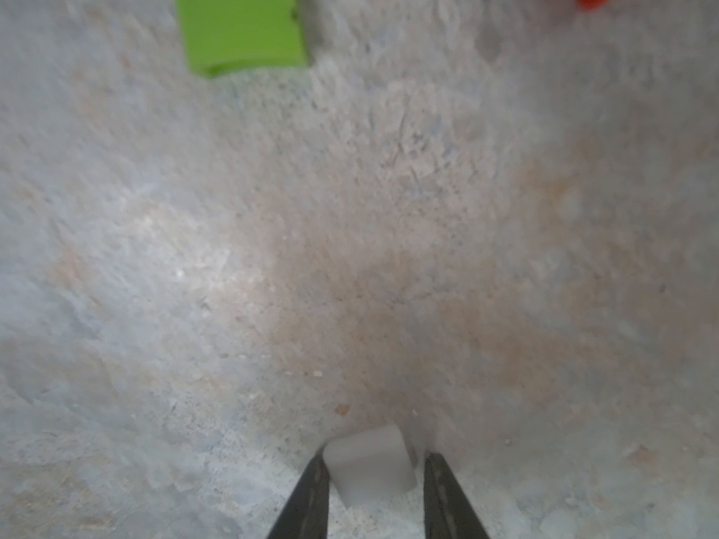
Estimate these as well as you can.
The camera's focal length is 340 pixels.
(1) Checking: how far is point (362,152) from my camera right now?
Solution: 0.069 m
(2) What is the distance between the camera and the white cover at (364,458)?
Solution: 0.089 m
(3) How far is the desk at (377,215) from me, looking through this camera?
Solution: 0.073 m
